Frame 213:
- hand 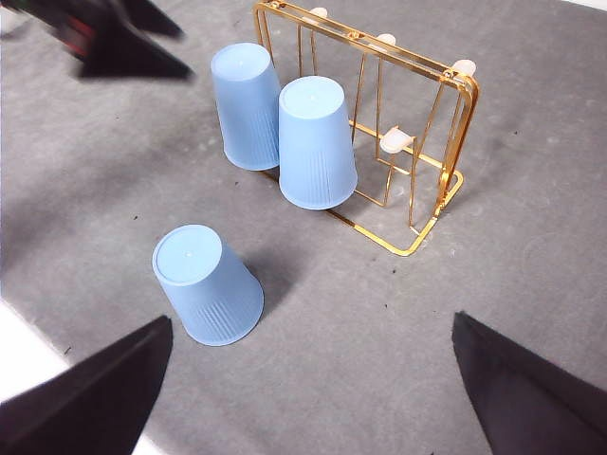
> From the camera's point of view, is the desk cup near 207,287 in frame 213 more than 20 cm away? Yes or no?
yes
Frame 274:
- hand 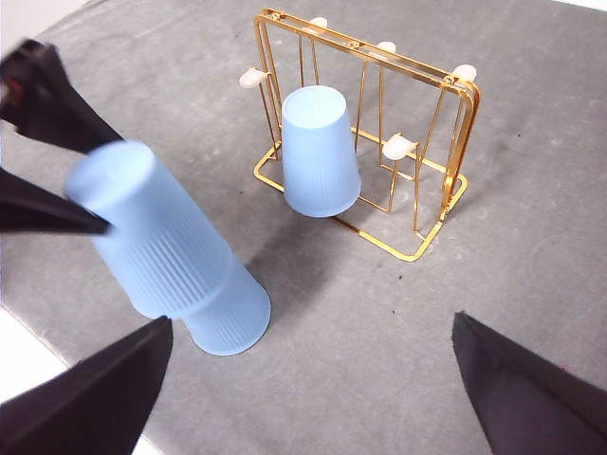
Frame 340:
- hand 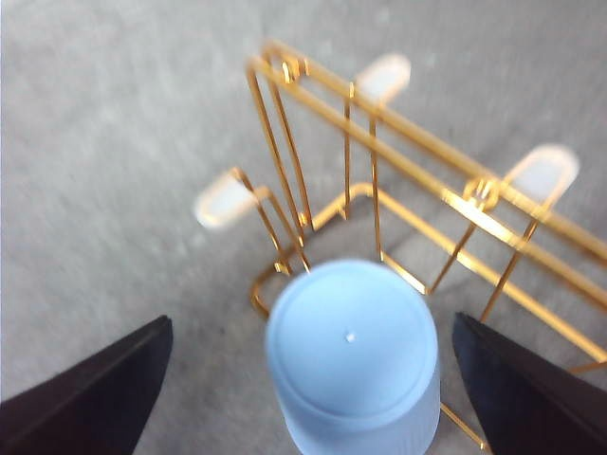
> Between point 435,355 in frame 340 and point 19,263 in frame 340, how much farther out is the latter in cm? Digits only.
22.3
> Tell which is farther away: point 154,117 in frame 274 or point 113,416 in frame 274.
point 154,117 in frame 274
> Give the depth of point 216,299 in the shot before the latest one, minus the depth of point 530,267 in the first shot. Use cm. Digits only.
-8.5
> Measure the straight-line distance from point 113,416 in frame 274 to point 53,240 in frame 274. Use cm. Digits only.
49.2
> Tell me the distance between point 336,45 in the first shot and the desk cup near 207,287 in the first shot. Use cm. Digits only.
45.2
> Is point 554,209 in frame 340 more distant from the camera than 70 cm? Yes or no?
no
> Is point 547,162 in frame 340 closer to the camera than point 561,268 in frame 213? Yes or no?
yes
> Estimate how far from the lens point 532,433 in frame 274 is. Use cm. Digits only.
8.5
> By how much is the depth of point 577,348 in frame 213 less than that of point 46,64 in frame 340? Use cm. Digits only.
10.1
